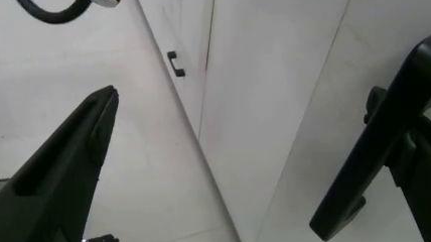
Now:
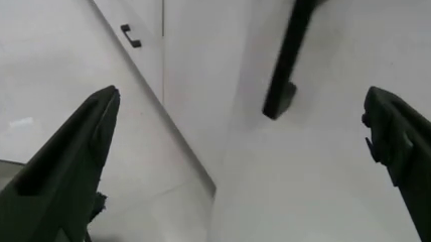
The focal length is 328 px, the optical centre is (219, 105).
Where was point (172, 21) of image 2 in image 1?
[216, 56]
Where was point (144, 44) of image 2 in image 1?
[187, 74]
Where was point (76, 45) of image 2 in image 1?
[124, 65]
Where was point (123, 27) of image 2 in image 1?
[169, 54]
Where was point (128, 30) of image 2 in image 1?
[174, 57]
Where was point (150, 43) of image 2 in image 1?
[192, 74]
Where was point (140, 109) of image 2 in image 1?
[176, 139]
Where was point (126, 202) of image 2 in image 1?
[145, 241]
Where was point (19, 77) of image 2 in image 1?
[67, 91]
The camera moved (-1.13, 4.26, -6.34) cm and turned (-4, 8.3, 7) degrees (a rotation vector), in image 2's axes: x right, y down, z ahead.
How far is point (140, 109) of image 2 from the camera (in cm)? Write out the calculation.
Match in image 1: (176, 139)
Lens distortion: small
Corrected for the turn = (176, 139) rotated by (4, -8.3, -7) degrees = (130, 125)
Shift in y = 125 − 109 = 16 px
Pixels from centre = 125 − 105 = 20 px
Depth = (focal length × move down − pixels from centre × move ahead) / shift = (328 × 4.26 − 20 × (-6.34)) / 16 = (1397.28 − (-126.8)) / 16 = 1524.08 / 16 = 95.3 cm
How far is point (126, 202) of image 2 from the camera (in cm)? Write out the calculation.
Match in image 1: (145, 241)
Lens distortion: small
Corrected for the turn = (145, 241) rotated by (4, -8.3, -7) degrees = (112, 231)
Shift in y = 231 − 202 = 29 px
Pixels from centre = 231 − 105 = 126 px
Depth = (focal length × move down − pixels from centre × move ahead) / shift = (328 × 4.26 − 126 × (-6.34)) / 29 = (1397.28 − (-798.84)) / 29 = 2196.12 / 29 = 75.7 cm
